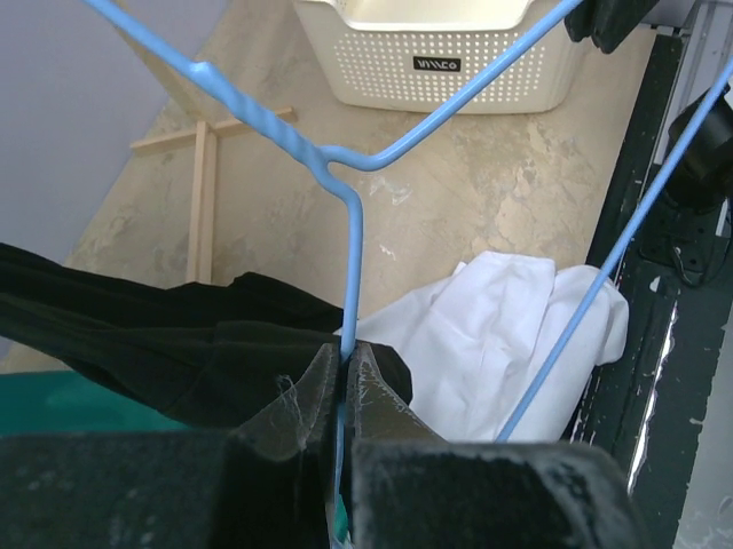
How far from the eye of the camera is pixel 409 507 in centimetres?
3.0

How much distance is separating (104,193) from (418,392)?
23.43 inches

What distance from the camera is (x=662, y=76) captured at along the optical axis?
0.597 metres

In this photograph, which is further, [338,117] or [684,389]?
[338,117]

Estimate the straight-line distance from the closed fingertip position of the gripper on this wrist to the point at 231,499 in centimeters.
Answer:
10.9

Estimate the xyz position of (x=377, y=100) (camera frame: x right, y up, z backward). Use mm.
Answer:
(7, 254, -631)

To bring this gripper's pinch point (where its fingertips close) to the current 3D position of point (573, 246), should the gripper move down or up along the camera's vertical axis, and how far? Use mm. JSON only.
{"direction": "up", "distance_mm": 64}

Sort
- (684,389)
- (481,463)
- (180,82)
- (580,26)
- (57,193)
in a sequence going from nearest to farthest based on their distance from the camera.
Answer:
(481,463) → (580,26) → (684,389) → (180,82) → (57,193)

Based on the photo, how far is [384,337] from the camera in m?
0.532

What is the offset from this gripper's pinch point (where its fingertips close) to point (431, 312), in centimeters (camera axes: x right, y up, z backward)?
(7.3, -1.3, -34.5)

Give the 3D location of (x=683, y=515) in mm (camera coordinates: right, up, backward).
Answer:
(297, -226, -420)

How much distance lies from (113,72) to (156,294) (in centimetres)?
38.3

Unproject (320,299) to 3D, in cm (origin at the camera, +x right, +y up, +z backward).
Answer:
(-6.7, -2.6, -57.1)

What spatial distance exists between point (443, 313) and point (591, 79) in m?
0.406

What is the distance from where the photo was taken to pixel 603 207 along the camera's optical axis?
1.799 ft

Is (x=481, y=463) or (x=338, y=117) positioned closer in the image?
(x=481, y=463)

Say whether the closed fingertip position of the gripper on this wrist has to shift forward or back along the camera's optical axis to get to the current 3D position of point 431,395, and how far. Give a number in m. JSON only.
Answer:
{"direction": "forward", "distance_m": 0.319}

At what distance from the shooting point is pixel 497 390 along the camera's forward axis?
44.9cm

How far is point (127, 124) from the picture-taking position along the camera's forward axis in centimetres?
70.9

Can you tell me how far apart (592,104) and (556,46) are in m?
0.144

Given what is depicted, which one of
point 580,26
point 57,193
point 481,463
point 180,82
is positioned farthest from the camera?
point 57,193

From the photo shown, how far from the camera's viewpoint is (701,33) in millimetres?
605

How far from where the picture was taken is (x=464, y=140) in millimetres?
614

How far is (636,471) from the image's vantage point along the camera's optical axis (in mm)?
441

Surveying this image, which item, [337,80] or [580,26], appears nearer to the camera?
[580,26]

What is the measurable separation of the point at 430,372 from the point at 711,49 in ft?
1.901

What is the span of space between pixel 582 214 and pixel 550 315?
151 millimetres
